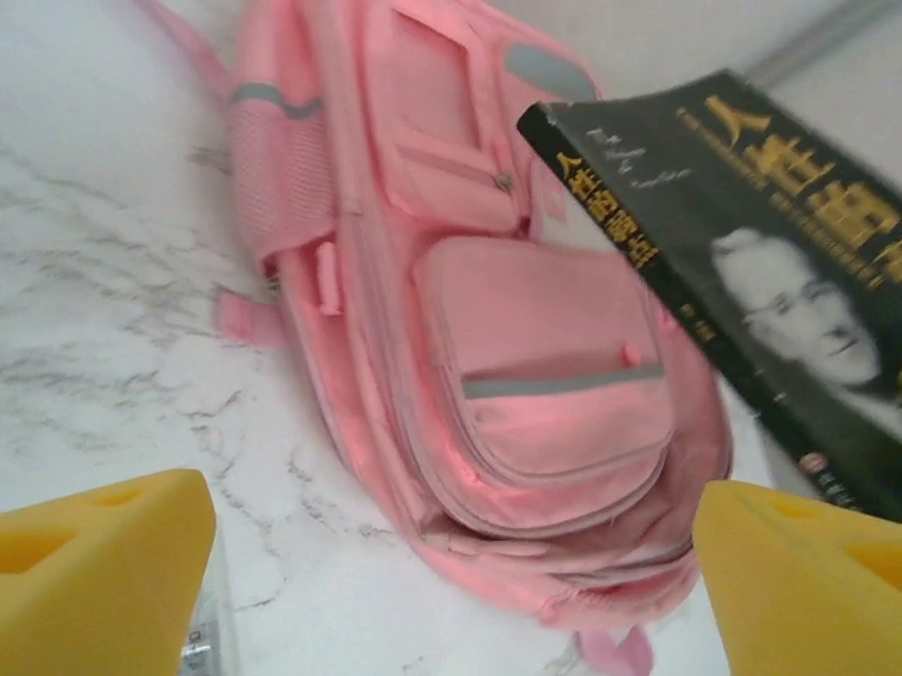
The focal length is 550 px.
<question>If the strap at pixel (x=599, y=644) slid steadily rightward across the picture while the book at pixel (x=763, y=233) stayed put, would their side-to-side gap shrink at first?</question>
<answer>Yes</answer>
<question>To bring the camera into contact with one of the strap at pixel (x=599, y=644) or the book at pixel (x=763, y=233), which needs less travel?</question>
<answer>The book</answer>
<question>Cutting the photo along a vertical line between the strap at pixel (x=599, y=644) and the book at pixel (x=763, y=233), which half, left or right, would the strap at pixel (x=599, y=644) end up in?</question>
<answer>Left</answer>
